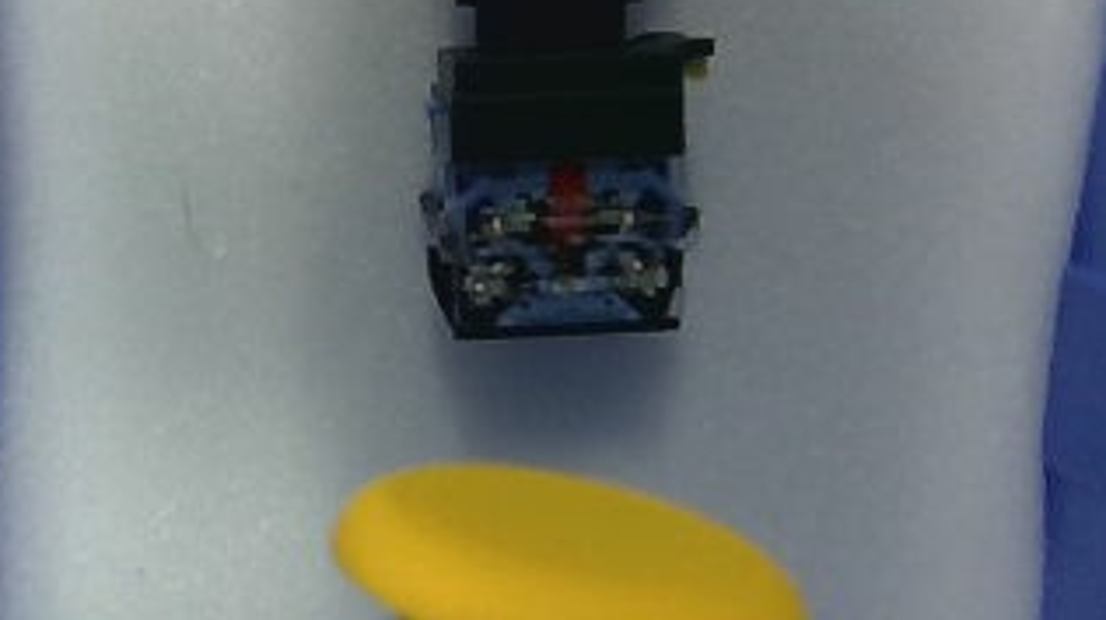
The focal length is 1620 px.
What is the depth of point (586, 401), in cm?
25.5
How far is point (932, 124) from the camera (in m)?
0.249
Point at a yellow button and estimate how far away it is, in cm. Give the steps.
Position in the image: (586, 600)
Endpoints: (359, 581), (806, 609)
Size in pixels = √((806 - 359)² + (609 - 581)²) = 448 px
Real size ≈ 4.3 cm
Distance = focal length · real size / size in pixels = 1620 · 4.3 / 448 = 15.5 cm
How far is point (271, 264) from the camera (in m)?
0.251
